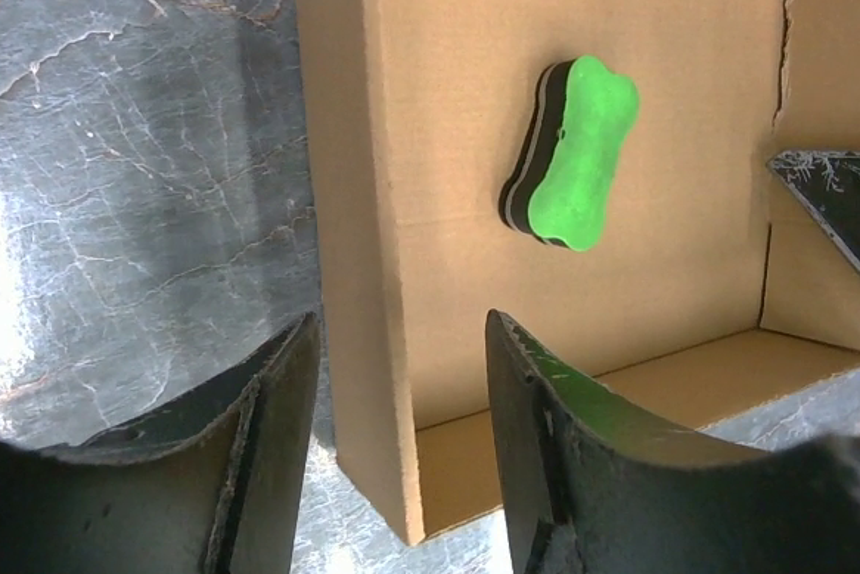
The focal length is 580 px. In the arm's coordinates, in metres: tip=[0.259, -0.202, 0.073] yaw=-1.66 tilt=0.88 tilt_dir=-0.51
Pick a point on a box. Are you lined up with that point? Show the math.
Box: at (713, 304)
Spot straight below the gripper: (401, 327)
Error right in the image ≈ 0.210 m
Error up in the image ≈ -0.021 m (measured in the arm's xy plane; from this camera angle, the point appears above the landing spot)
Image right, in the arm's axes = (cos(yaw), sin(yaw)) = (cos(-1.66), sin(-1.66)) = (-0.089, -0.996)
Image up, in the arm's axes = (-sin(yaw), cos(yaw)) = (0.996, -0.089)
Move = error right · image right + error up · image up = 0.210 · (-0.089, -0.996) + (-0.021) · (0.996, -0.089) = (-0.040, -0.207) m
New position = tip + move = (0.259, -0.202) + (-0.040, -0.207) = (0.219, -0.409) m
Length of the move = √((-0.040)² + (-0.207)²) = 0.211 m
Lined up (within 0.02 m)? 0.211 ≥ 0.02, so no
